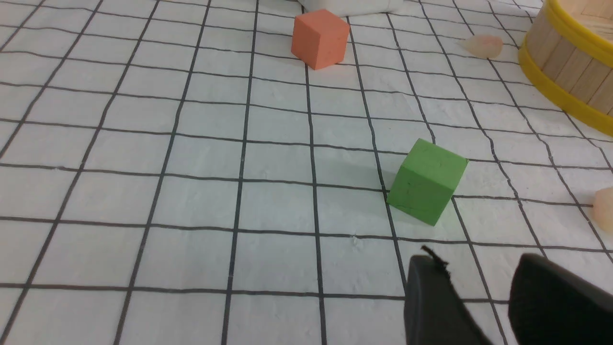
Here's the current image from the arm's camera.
**Let me know the depth of the green cube at (x=426, y=181).**
The depth is 265 millimeters.

**how far between the green cube at (x=426, y=181) and point (x=557, y=135)**
205 millimeters or so.

**Could you estimate how far point (x=459, y=95) is from the camera?**
Roughly 422 millimeters from the viewpoint.

**Say the depth of point (x=307, y=166).**
I'd estimate 314 millimeters.

**Which has more distance from the camera: point (x=250, y=191) or point (x=401, y=60)?**
It would be point (x=401, y=60).

